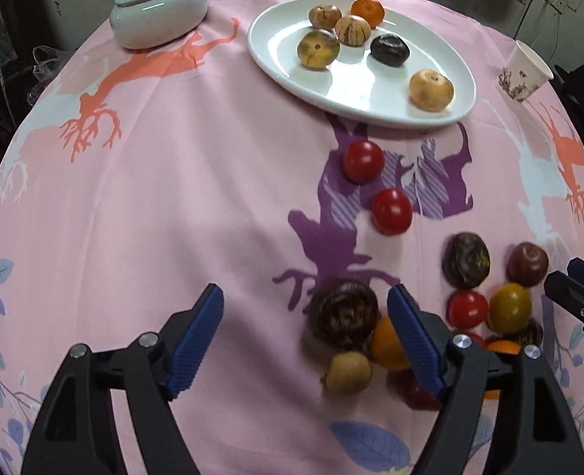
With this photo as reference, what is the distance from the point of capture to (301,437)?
0.137m

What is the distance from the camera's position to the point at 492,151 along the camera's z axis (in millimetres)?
217

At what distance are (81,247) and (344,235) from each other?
0.663 ft

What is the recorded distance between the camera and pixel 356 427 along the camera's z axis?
0.140m

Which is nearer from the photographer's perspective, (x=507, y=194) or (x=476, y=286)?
(x=476, y=286)

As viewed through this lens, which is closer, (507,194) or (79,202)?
(79,202)

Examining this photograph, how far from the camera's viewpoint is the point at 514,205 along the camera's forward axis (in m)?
0.198

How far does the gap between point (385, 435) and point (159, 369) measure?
157mm

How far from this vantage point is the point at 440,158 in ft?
0.679

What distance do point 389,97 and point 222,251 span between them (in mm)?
208

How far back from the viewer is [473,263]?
0.519 ft

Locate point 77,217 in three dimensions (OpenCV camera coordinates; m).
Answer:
(-0.178, -0.013, 0.169)

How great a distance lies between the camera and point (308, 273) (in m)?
0.171

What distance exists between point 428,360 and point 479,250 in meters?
0.131

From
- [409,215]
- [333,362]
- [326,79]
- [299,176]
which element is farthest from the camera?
[326,79]

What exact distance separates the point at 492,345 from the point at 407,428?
84 mm

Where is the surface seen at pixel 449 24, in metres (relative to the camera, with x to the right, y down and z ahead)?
(0.277, -0.373, 0.296)

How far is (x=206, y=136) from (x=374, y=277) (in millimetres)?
168

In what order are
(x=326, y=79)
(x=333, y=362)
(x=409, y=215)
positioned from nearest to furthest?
(x=333, y=362)
(x=409, y=215)
(x=326, y=79)

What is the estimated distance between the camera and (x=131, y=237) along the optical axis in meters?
0.169

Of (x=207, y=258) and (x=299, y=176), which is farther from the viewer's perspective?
(x=299, y=176)

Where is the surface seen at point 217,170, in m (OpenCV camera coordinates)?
(-0.056, -0.049, 0.189)

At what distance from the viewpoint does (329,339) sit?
5.79 inches
